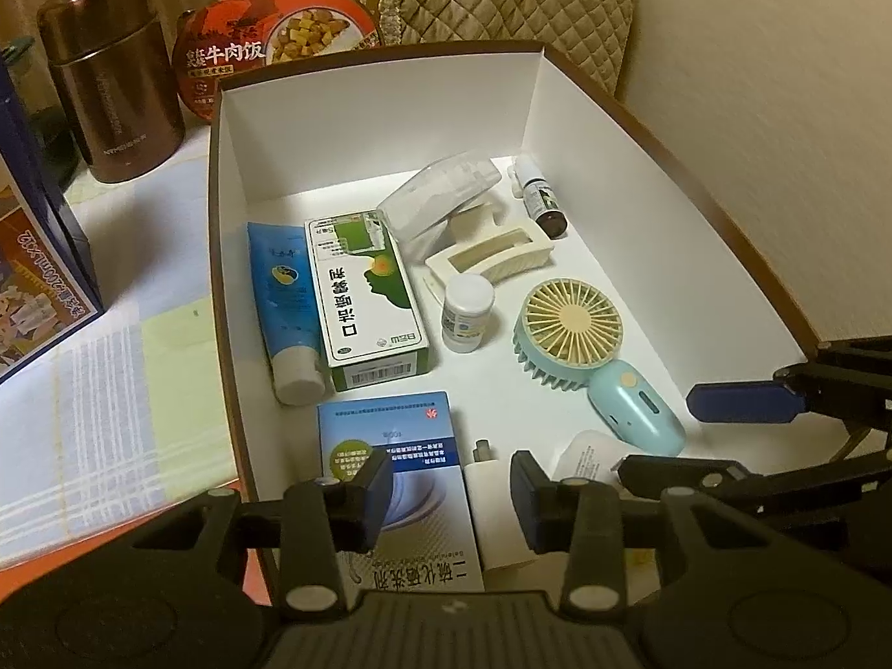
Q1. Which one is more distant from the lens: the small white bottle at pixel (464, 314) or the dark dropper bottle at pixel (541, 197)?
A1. The dark dropper bottle, by depth.

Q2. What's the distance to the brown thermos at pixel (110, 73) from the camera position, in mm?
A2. Estimated at 280 millimetres.

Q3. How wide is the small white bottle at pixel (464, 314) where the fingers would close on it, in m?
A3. 0.026 metres wide.

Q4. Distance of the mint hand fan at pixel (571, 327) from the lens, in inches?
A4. The depth is 10.7 inches.

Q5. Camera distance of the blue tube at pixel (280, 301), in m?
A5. Somewhere near 0.274 metres.

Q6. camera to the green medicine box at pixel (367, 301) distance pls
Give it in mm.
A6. It's roughly 272 millimetres from the lens.

